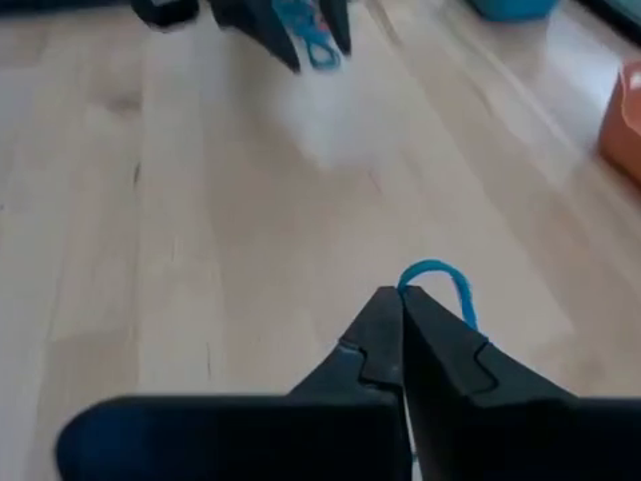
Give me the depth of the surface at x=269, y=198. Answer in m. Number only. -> 0.316
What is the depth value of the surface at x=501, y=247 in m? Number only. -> 0.278
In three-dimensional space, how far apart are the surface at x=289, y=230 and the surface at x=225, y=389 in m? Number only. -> 0.111
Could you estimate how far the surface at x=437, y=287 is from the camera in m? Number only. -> 0.260
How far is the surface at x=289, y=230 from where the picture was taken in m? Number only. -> 0.296
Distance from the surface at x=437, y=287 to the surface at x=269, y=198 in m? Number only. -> 0.134
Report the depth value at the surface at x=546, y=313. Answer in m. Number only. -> 0.246
